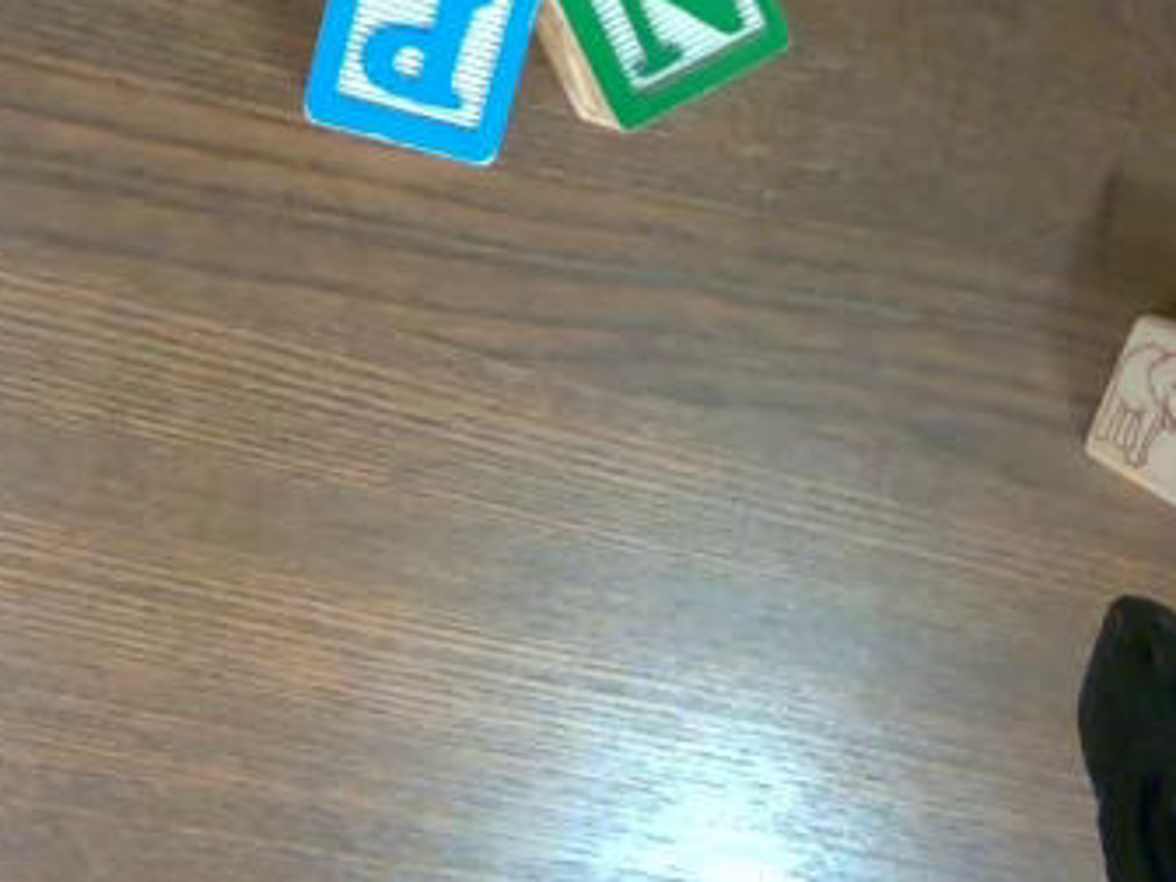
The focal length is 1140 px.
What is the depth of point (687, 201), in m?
0.209
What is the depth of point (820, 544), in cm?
22.7
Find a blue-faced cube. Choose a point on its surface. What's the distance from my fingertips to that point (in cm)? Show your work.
Where the fingertips would meet: pixel (442, 691), depth ≈ 9.5 cm
Blue-faced cube: pixel (432, 5), depth ≈ 16.7 cm
Ahead = object depth - fingertip depth = 16.7 - 9.5 = 7.2 cm
Right of the fingertips ≈ -0.2 cm
Down from the fingertips ≈ -7.5 cm
Straight-line distance = sqrt(ahead^2 + right^2 + down^2) = sqrt(7.2^2 + (-0.2)^2 + (-7.5)^2) = 10.4 cm
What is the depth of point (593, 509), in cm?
22.1
